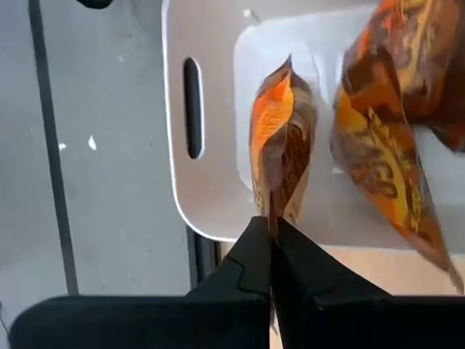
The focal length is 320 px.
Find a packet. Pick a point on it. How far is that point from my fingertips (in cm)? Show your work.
Where the fingertips would meet: at (271, 232), depth ≈ 11.0 cm
Packet: at (283, 120), depth ≈ 13.0 cm
Forward = object depth - fingertip depth = 13.0 - 11.0 = 2.0 cm
Right of the fingertips ≈ 0.7 cm
Down from the fingertips ≈ -4.3 cm
Total distance = √(forward² + right² + down²) = √(2.0² + 0.7² + (-4.3)²) = 4.8 cm
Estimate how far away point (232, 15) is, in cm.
19.7
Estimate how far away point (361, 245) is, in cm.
14.3
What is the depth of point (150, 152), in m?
1.243
